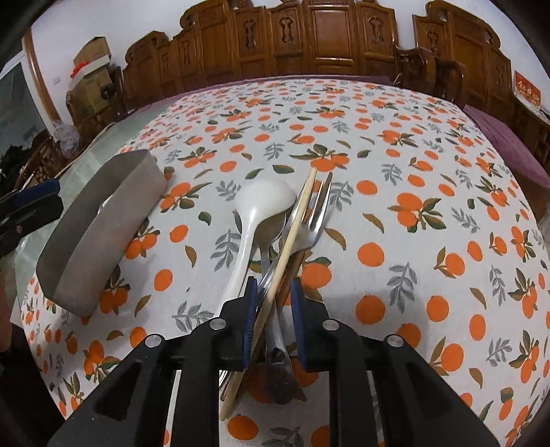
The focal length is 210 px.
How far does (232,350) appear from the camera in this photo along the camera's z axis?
6.7cm

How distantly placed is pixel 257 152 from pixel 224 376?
23.7cm

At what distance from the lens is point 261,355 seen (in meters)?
0.12

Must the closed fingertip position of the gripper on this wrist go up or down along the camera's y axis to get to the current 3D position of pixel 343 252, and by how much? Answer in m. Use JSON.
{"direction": "up", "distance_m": 0.021}

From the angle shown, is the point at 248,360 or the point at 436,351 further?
the point at 436,351

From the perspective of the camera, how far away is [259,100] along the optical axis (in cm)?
38.3

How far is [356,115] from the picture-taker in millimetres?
285

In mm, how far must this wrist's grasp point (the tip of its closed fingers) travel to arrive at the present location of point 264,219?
58

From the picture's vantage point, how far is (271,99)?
378mm

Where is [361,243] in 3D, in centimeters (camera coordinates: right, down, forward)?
(6.8, 0.9, 15.4)

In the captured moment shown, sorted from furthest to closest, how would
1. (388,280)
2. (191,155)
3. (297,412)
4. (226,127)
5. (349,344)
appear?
(226,127) > (191,155) > (388,280) > (297,412) > (349,344)

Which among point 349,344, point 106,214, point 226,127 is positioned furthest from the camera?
point 226,127

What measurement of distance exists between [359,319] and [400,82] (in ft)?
3.32

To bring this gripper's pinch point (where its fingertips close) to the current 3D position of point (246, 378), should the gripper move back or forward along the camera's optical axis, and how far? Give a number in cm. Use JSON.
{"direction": "back", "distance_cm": 2.0}

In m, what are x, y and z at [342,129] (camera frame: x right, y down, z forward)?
(0.096, -0.143, 0.261)

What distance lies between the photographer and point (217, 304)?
14.3 cm

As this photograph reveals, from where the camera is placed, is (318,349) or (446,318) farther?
(446,318)

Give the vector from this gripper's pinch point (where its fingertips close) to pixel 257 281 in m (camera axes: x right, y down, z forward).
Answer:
(-0.012, -0.001, 0.020)

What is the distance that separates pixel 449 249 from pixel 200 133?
38.3 centimetres

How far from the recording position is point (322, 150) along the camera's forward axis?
23.3 centimetres

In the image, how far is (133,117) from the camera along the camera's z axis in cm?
65.4

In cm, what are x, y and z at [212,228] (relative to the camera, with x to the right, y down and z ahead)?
(-5.5, -0.4, 18.8)

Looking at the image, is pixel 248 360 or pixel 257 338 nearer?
pixel 248 360

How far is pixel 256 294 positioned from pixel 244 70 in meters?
1.33

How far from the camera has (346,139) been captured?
0.24 m

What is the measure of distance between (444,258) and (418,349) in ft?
0.26

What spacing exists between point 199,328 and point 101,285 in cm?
17.4
